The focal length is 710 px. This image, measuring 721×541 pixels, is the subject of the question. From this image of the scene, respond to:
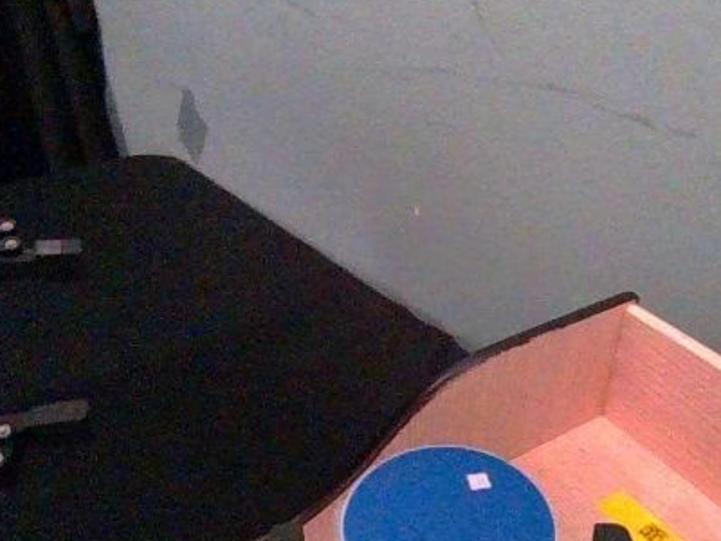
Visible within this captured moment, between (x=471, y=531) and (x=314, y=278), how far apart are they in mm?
401

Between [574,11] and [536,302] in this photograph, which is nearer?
[574,11]

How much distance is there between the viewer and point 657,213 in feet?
1.035

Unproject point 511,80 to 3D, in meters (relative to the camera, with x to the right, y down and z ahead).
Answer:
(0.077, -0.096, 0.363)

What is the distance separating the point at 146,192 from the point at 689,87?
53.5cm

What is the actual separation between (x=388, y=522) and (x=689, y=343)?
5.31 inches

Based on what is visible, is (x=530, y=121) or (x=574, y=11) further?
(x=530, y=121)

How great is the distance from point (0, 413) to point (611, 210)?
0.363 metres

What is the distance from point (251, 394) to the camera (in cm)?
43.6

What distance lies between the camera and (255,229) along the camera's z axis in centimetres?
62.3

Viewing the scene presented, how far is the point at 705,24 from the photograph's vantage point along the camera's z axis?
27.0cm

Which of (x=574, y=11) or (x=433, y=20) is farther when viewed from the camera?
(x=433, y=20)

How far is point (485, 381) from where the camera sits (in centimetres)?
23.6

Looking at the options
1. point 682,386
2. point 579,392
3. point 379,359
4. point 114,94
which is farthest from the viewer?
point 114,94

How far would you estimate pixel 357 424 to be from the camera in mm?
409

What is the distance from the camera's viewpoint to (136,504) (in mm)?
363

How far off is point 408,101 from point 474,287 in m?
0.120

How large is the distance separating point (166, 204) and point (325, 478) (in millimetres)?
377

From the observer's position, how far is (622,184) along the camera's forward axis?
1.069ft

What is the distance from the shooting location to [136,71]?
80.3 cm

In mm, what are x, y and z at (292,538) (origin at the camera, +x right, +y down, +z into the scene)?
(-16, 64, 168)

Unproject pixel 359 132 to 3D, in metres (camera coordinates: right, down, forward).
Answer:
(0.000, -0.093, 0.490)

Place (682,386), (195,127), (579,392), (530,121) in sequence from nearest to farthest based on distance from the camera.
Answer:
1. (682,386)
2. (579,392)
3. (530,121)
4. (195,127)
